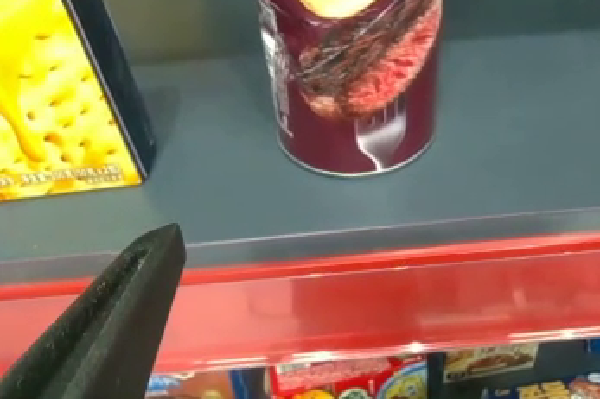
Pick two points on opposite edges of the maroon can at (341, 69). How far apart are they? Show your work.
Real size ≈ 6.0 cm
Endpoints: (268, 69), (436, 69)
Size in the image = 436 − 268 = 168 px
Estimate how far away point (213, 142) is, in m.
0.237
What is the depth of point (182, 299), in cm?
19.8
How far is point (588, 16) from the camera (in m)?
0.291
